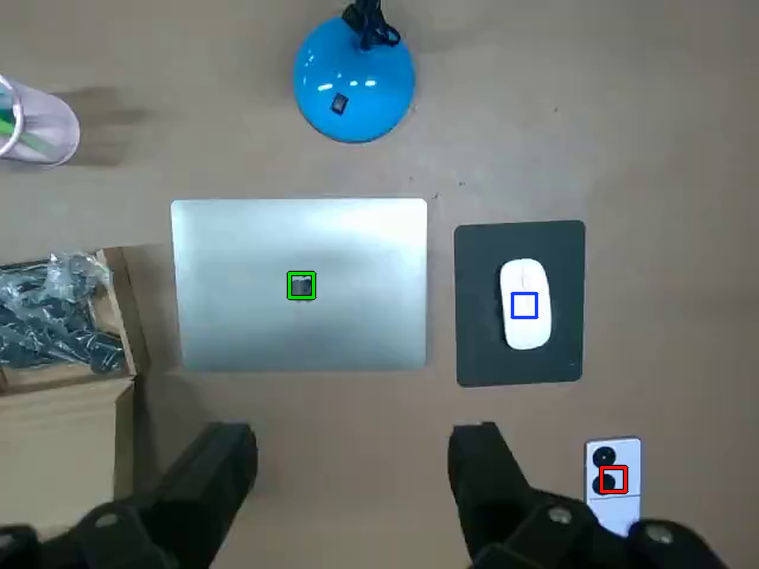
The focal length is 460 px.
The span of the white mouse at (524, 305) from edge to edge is 6 centimetres.
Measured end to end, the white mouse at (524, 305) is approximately 11 centimetres.
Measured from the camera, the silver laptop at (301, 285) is 56 centimetres away.
